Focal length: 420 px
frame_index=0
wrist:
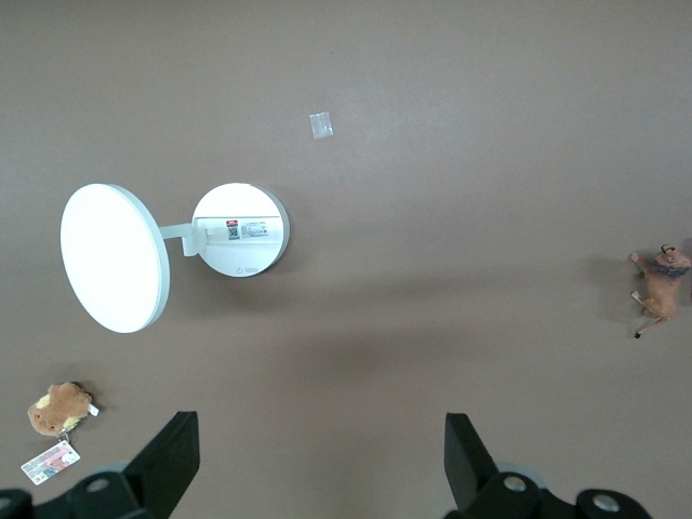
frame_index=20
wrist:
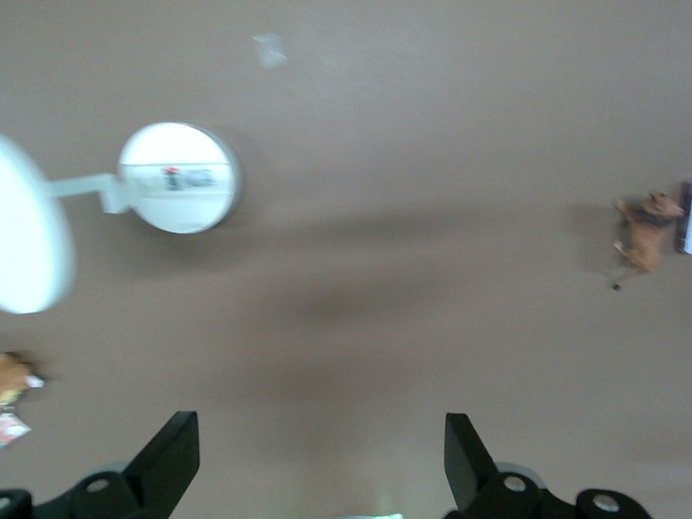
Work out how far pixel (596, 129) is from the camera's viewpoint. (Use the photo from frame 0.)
0.509 metres

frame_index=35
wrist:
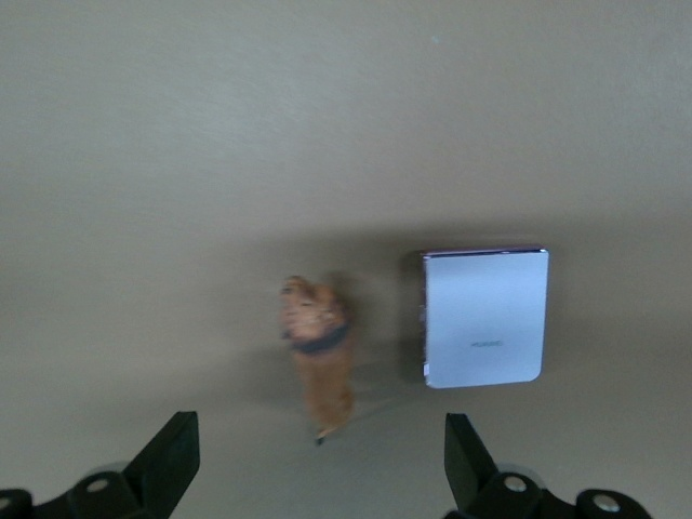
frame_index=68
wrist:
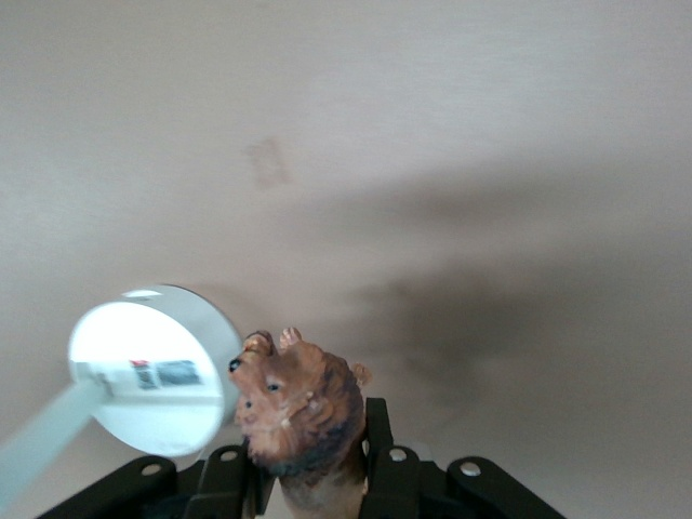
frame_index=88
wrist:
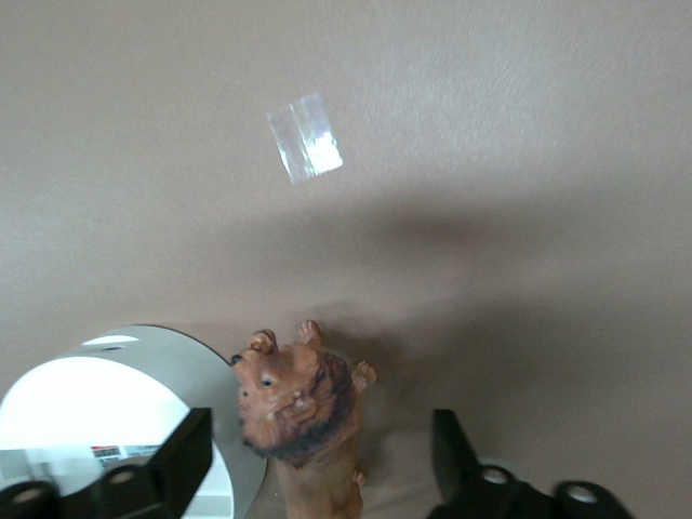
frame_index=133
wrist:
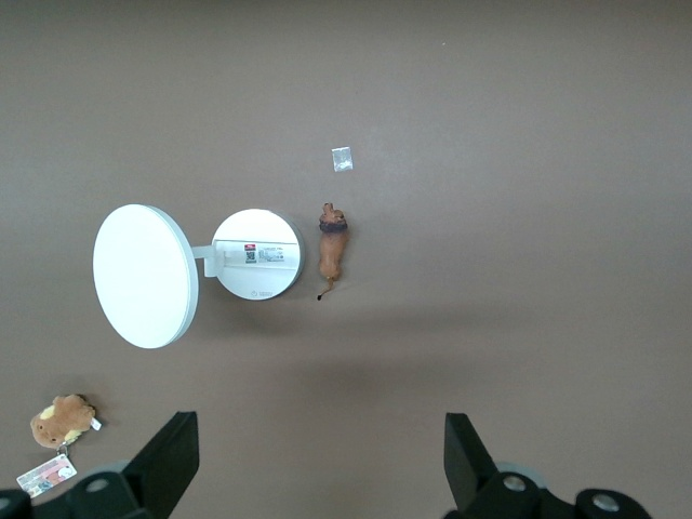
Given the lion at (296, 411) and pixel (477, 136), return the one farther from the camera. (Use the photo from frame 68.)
pixel (477, 136)

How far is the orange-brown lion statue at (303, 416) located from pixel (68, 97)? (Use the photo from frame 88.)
0.176 metres

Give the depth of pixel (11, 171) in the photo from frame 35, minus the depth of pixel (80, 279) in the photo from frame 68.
-0.069 metres

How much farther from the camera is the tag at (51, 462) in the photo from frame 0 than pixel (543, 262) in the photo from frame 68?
0.400 metres

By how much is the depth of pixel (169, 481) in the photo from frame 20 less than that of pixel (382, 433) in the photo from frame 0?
0.467 metres

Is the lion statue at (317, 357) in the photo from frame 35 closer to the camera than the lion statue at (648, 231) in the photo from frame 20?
yes

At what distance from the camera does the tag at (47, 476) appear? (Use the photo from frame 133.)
0.628 metres

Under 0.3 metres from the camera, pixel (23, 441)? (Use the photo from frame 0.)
no

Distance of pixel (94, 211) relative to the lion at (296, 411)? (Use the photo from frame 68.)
0.261 metres

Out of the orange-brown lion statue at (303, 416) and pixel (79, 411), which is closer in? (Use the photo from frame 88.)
the orange-brown lion statue at (303, 416)

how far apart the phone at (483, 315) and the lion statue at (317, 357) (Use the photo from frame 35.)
0.108 metres

